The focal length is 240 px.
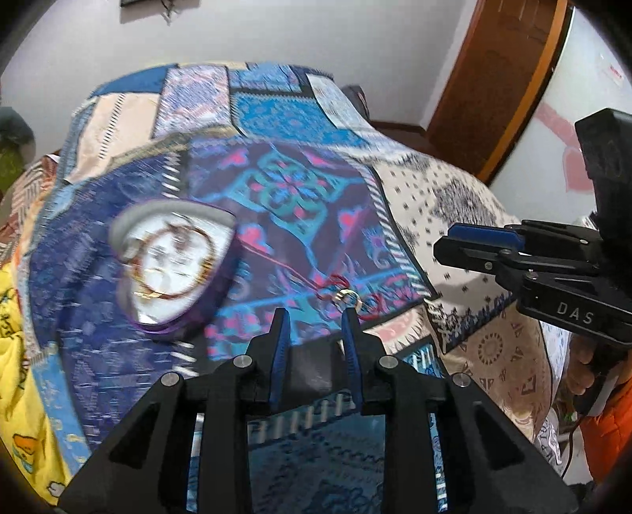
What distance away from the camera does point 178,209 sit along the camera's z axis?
0.161m

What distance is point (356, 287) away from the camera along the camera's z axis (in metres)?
0.198

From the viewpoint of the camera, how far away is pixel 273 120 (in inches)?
18.06

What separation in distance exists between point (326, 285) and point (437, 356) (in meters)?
0.111

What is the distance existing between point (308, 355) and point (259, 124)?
451 mm

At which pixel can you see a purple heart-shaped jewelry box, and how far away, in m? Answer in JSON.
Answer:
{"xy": [172, 264], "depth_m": 0.143}

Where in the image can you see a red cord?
(347, 297)

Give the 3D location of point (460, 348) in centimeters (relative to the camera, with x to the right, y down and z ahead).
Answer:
(12.4, 7.9, 17.2)

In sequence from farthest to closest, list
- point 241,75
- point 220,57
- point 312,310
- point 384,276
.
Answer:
point 220,57 > point 241,75 > point 384,276 > point 312,310

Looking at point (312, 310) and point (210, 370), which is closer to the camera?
point (210, 370)

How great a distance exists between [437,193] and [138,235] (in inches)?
12.70

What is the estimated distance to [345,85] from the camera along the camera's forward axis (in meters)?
1.337

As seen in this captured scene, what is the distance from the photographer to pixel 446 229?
0.246m

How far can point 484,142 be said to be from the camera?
1.335m

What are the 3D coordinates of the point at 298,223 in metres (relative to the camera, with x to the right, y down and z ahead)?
(-0.015, -0.029, 0.207)

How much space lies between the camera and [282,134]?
402 millimetres

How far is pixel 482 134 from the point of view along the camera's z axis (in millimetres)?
1323

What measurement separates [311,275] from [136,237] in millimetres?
140

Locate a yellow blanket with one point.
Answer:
(16, 317)

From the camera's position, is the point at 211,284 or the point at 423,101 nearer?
the point at 211,284
